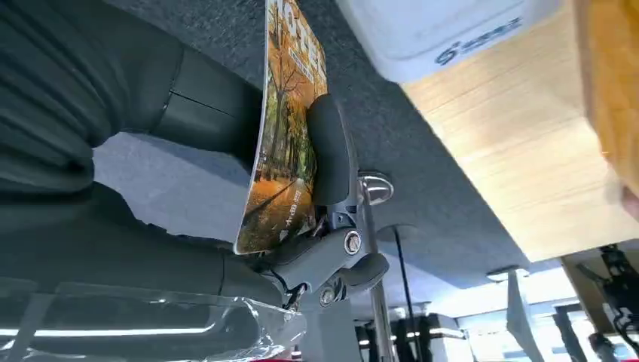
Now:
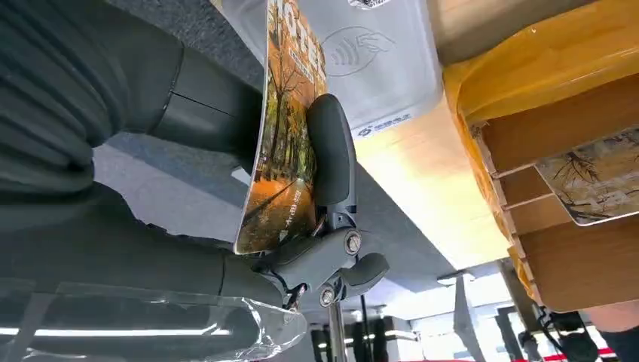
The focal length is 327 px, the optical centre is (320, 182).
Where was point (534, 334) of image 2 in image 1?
[608, 337]
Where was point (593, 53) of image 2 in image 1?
out of view
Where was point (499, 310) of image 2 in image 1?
[558, 308]
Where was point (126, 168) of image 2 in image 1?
[166, 165]
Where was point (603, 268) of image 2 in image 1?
out of view
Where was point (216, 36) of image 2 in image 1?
[247, 22]
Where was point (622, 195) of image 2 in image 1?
out of view
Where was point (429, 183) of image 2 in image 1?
[514, 147]
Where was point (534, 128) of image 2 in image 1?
out of view
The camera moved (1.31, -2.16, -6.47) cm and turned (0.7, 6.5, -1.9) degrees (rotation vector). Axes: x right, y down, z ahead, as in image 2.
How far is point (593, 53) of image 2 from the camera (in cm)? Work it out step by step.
Same point in image 1: out of view, so can't triangulate
Depth by eye ≈ 15.7 cm
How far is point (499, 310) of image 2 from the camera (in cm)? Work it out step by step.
Same point in image 1: (558, 308)
Lens distortion: small
With the camera's turn undone = (558, 308) rotated by (-0.7, -6.5, 1.9) degrees = (502, 310)
Disparity in x = 502 - 499 = 3 px, too small to triangulate
Depth by eye ≈ 476.6 cm
